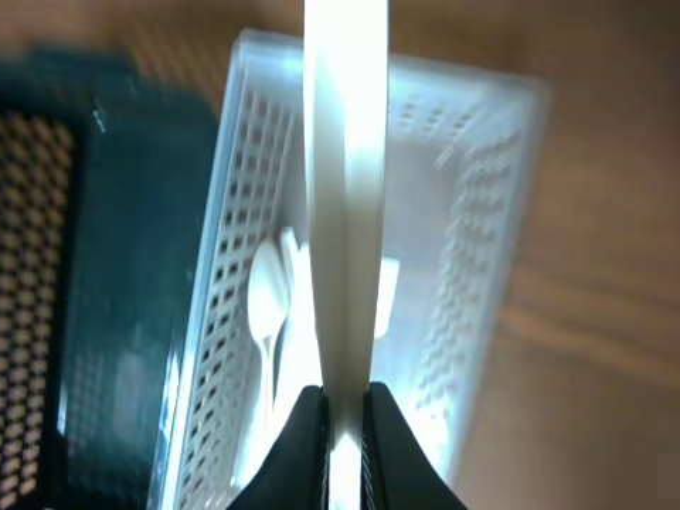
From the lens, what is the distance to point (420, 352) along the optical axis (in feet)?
0.941

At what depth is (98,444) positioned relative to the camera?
315 mm

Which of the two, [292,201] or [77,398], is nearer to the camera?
[292,201]

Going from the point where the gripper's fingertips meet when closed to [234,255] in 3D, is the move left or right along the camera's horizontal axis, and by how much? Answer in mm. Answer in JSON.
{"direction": "left", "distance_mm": 52}

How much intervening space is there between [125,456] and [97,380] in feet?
0.189

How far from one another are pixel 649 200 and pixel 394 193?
14.5 cm

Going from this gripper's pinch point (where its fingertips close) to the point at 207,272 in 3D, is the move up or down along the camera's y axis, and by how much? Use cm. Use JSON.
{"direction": "up", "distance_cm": 2.7}

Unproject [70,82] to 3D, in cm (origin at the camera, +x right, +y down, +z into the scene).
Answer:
(-13.4, -8.6, 22.6)

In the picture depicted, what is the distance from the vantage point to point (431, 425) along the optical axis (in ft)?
0.960

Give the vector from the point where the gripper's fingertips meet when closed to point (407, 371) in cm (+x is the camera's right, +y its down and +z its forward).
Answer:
(4.3, 3.9, 19.5)

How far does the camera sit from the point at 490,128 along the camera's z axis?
204mm

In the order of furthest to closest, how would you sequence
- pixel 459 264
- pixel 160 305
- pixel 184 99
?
pixel 160 305, pixel 459 264, pixel 184 99

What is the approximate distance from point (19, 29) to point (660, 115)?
15.49 inches

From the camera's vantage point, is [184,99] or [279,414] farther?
[279,414]

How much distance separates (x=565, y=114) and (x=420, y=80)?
4.99 inches

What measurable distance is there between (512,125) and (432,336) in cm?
14.3

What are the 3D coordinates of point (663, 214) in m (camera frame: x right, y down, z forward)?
(0.185, -0.023, 0.261)

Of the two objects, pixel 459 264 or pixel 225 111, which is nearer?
pixel 225 111

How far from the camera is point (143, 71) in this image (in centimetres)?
28.6

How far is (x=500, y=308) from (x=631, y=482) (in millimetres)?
136

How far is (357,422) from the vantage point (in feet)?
0.289

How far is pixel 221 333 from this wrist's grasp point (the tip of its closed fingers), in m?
0.154

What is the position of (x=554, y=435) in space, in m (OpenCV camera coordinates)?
(0.133, 0.112, 0.285)

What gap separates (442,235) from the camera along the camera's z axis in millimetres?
276

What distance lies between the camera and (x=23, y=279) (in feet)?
0.837

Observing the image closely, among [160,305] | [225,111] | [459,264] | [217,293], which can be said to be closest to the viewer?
[225,111]

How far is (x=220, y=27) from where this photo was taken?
27.6 centimetres
